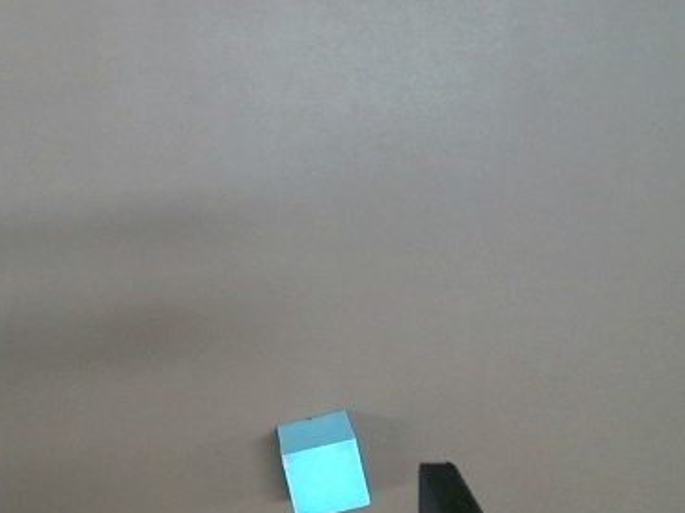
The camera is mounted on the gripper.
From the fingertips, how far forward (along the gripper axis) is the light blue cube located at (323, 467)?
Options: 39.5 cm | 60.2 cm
39.5 cm
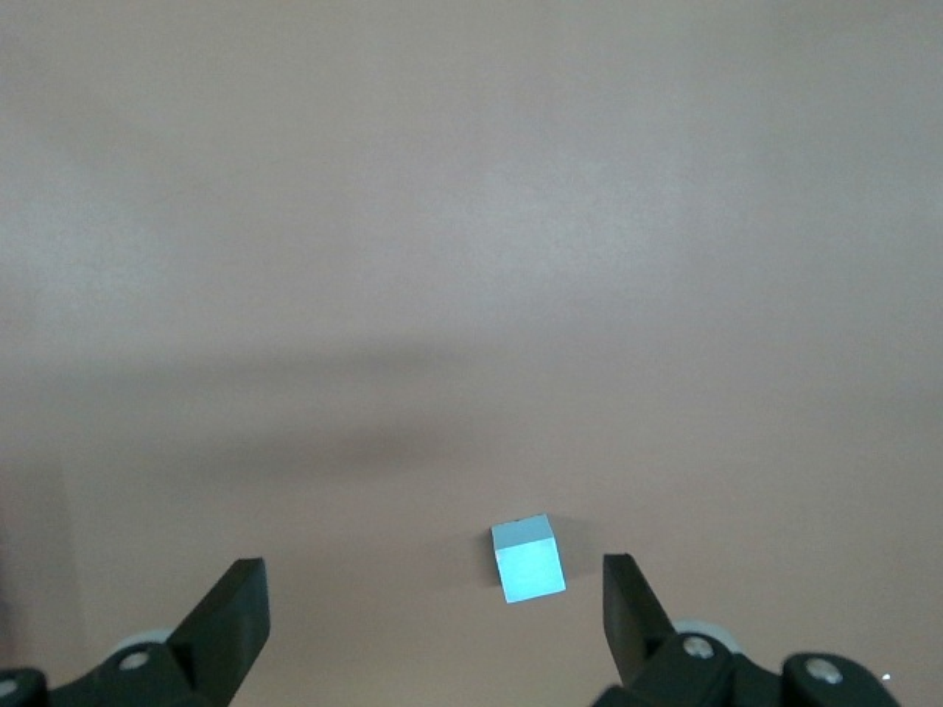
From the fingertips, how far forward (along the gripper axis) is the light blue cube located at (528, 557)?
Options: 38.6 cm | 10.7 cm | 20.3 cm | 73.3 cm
38.6 cm
